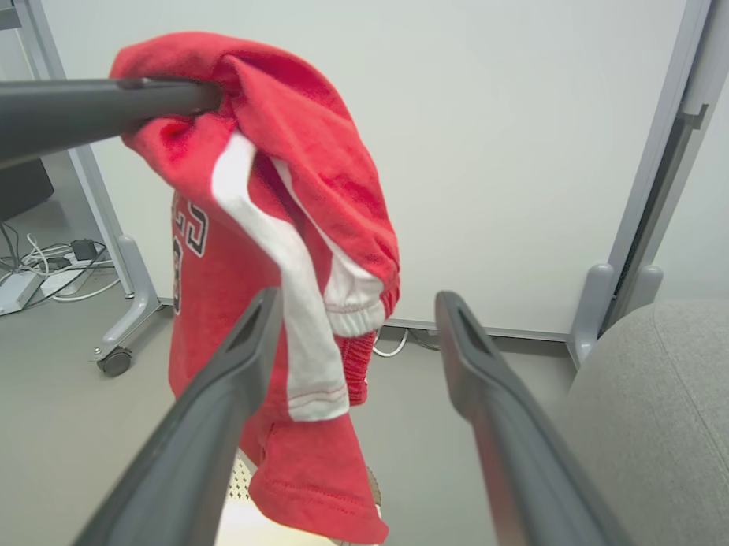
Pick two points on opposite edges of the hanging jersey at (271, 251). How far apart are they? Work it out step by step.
True span ≈ 19.4 cm
Edge pixels: (230, 37), (327, 537)
Span in pixels = √((327 − 230)² + (537 − 37)²) = 509 px
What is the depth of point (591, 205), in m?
0.607
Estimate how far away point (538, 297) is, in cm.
71.7
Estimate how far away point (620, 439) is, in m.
0.349
